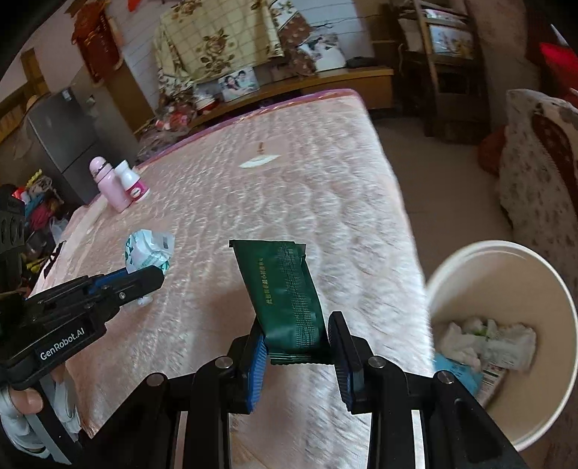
> The dark green packet seen at [283, 294] — depth (meters)? Answer in JSON.
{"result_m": 0.112}
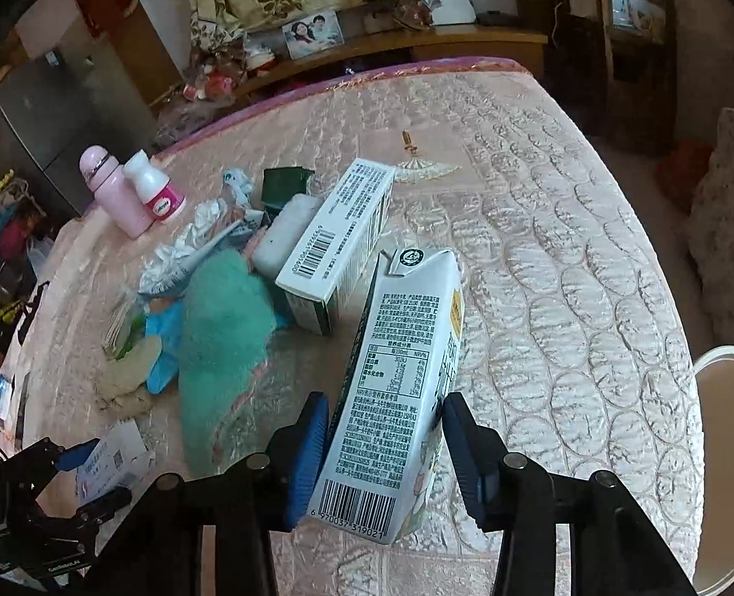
> The white milk carton seen at [403, 368] — depth (meters)? Answer in JSON.
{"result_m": 0.103}
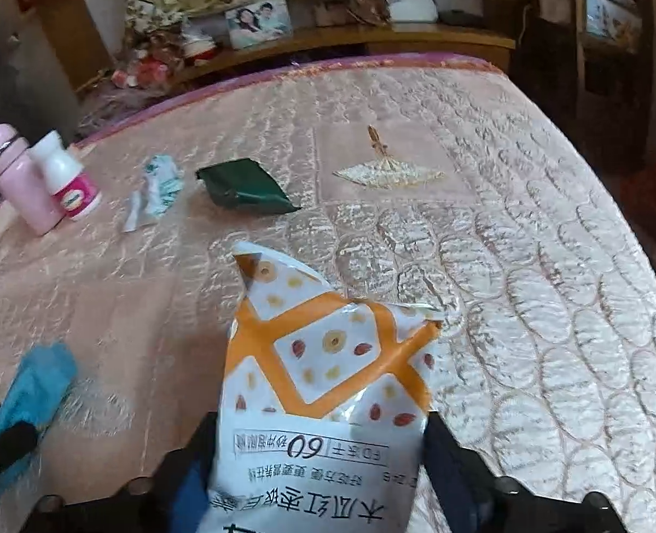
> The pink quilted bed seen at [532, 271] — depth (meters)? Answer in JSON.
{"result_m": 0.155}
